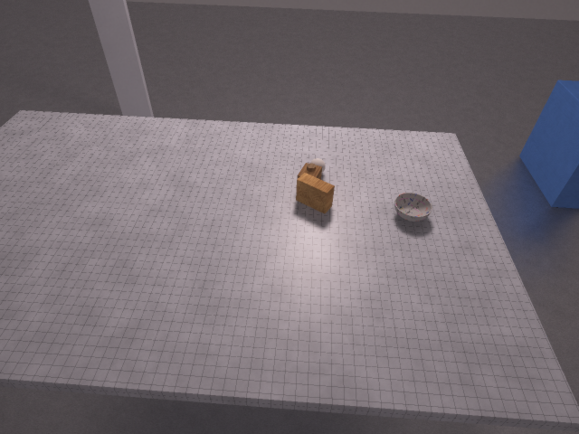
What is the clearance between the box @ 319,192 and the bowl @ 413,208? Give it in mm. Approximately 145 mm.
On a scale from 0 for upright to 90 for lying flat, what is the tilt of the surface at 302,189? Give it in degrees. Approximately 0°.
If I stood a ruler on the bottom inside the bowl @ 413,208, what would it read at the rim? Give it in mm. Approximately 28 mm.
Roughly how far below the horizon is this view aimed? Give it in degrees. Approximately 43°.
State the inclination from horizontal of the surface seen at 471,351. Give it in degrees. Approximately 0°.
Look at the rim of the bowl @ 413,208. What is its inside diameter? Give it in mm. Approximately 82 mm.
